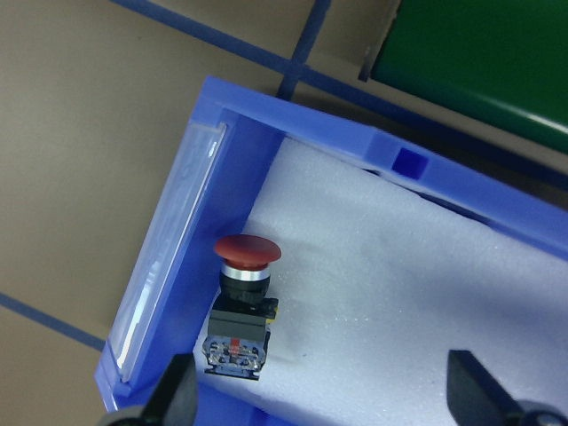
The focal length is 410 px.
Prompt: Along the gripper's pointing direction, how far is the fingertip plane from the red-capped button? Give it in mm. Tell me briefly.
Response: Approx. 71 millimetres.

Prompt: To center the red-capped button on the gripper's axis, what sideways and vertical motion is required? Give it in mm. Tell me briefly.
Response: Translate 37 millimetres left and 29 millimetres up.

